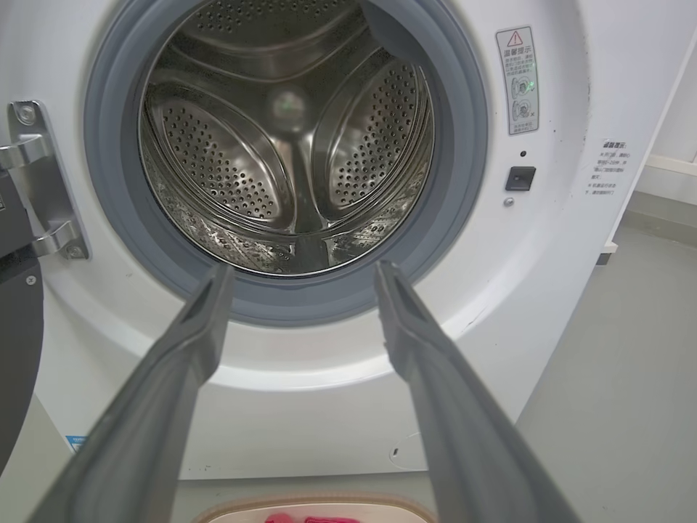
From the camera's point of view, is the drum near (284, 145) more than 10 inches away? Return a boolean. True
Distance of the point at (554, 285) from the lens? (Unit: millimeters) It's about 379 millimeters away.
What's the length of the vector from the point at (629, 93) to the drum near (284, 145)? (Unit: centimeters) Roughly 49.9 centimeters.
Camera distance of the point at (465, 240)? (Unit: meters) It's about 0.363 meters away.
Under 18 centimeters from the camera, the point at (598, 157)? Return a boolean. False
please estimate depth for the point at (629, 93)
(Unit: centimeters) Approximately 28.4 centimeters.
